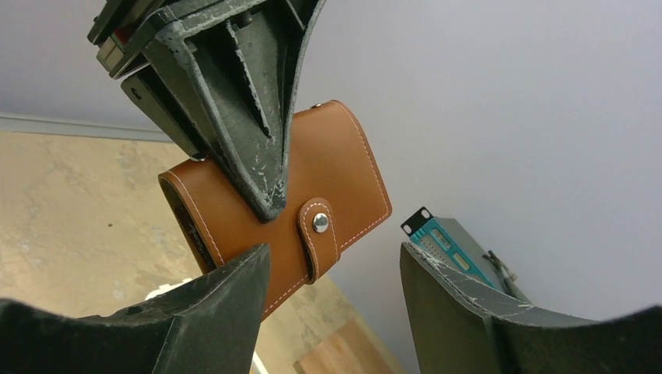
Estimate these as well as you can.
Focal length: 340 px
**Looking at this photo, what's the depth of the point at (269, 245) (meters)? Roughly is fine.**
I'd estimate 0.15 meters.

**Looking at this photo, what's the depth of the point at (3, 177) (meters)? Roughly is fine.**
I'd estimate 0.43 meters.

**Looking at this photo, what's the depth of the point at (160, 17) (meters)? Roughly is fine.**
I'd estimate 0.10 meters.

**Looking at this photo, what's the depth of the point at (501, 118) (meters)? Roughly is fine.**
I'd estimate 0.65 meters.

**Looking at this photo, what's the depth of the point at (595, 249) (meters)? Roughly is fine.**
I'd estimate 0.60 meters.

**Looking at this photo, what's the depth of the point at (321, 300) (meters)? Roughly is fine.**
I'd estimate 0.71 meters.

